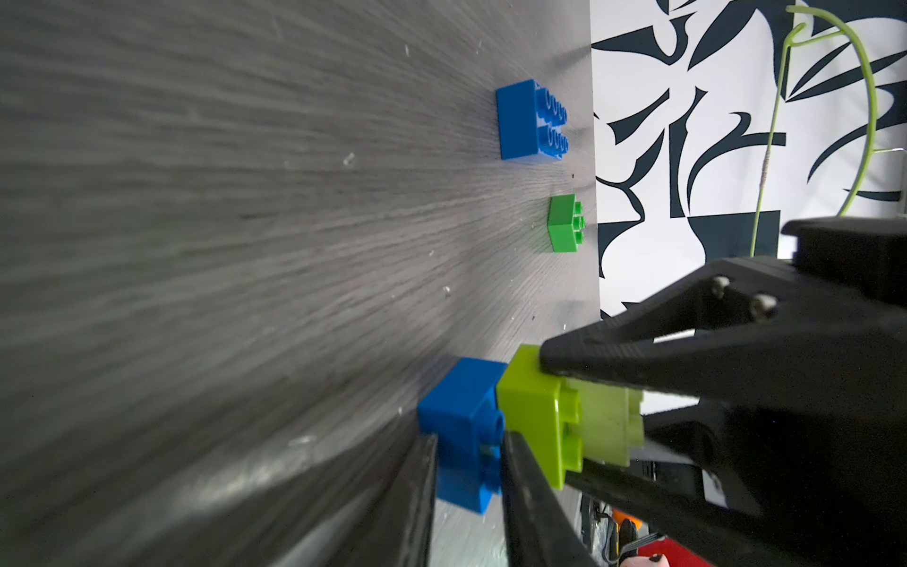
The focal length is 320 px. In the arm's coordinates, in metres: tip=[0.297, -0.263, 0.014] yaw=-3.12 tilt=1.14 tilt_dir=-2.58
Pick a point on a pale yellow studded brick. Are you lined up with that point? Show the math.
Pale yellow studded brick: pixel (609, 416)
Going straight down, the gripper lands at: (451, 449)
Error right in the image ≈ 0.021 m
Error up in the image ≈ 0.010 m
Image right, in the arm's axes = (cos(yaw), sin(yaw)) = (cos(-3.12), sin(-3.12)) = (-1.000, -0.022)
Image up, in the arm's axes = (-sin(yaw), cos(yaw)) = (0.022, -1.000)
Move = error right · image right + error up · image up = 0.021 · (-1.000, -0.022) + 0.010 · (0.022, -1.000) = (-0.021, -0.010) m
Target = tip + move = (0.297, -0.263) + (-0.021, -0.010) = (0.276, -0.273) m
Length of the move = √((-0.021)² + (-0.010)²) = 0.023 m
Lined up (within 0.02 m)? 0.023 ≥ 0.02, so no
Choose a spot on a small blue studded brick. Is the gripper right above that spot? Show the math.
Small blue studded brick: pixel (458, 408)
Going straight down, the gripper lands at: (451, 449)
Error right in the image ≈ -0.013 m (measured in the arm's xy plane; from this camera angle, the point appears right of the landing spot)
Error up in the image ≈ 0.017 m
Image right, in the arm's axes = (cos(yaw), sin(yaw)) = (cos(-3.12), sin(-3.12)) = (-1.000, -0.022)
Image up, in the arm's axes = (-sin(yaw), cos(yaw)) = (0.022, -1.000)
Move = error right · image right + error up · image up = -0.013 · (-1.000, -0.022) + 0.017 · (0.022, -1.000) = (0.013, -0.017) m
Target = tip + move = (0.297, -0.263) + (0.013, -0.017) = (0.310, -0.280) m
Length of the move = √(0.013² + (-0.017)²) = 0.021 m
Lined up (within 0.02 m)? 0.021 ≥ 0.02, so no
